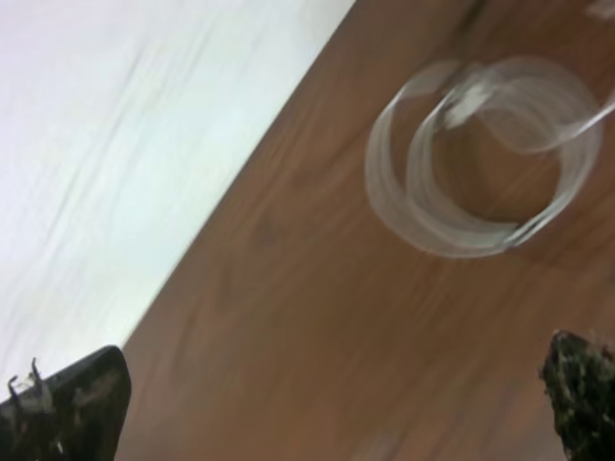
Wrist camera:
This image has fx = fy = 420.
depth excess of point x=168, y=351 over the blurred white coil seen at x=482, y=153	9.4 inches.
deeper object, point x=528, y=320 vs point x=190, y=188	Point x=190, y=188.
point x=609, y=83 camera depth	9.8 inches.
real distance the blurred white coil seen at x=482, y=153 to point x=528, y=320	4.8 inches.
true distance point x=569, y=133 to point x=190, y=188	14.1 inches.
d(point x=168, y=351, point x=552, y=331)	17.5 inches.
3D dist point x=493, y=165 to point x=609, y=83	3.3 inches.
